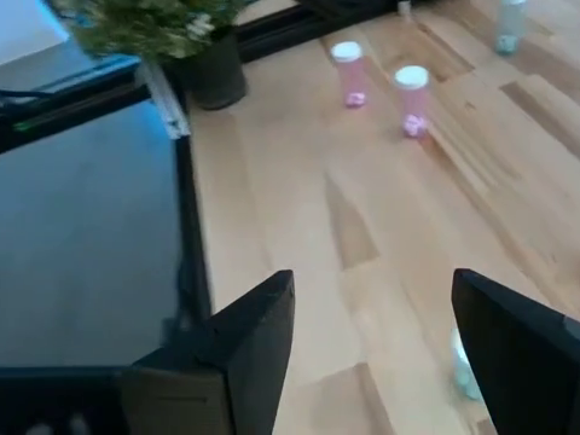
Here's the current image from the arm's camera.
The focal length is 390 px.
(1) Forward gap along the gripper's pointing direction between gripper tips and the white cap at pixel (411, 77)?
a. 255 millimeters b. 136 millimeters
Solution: a
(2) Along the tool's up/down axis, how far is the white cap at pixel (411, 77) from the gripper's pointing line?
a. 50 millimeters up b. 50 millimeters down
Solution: a
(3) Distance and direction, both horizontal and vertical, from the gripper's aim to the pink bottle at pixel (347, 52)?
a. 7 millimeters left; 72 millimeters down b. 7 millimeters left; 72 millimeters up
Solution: b
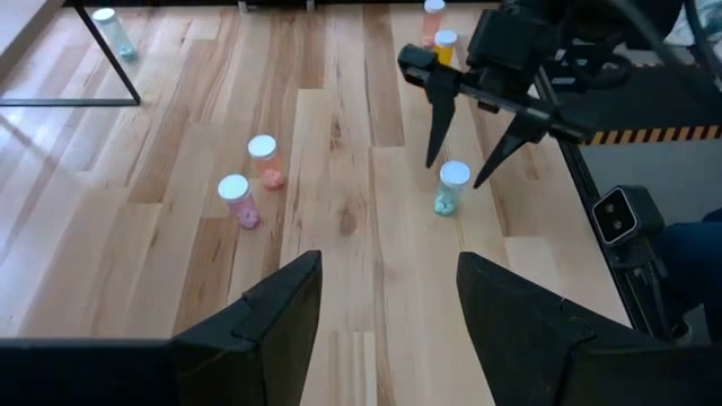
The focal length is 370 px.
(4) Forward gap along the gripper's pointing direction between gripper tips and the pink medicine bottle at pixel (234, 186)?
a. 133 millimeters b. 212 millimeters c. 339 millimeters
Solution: b
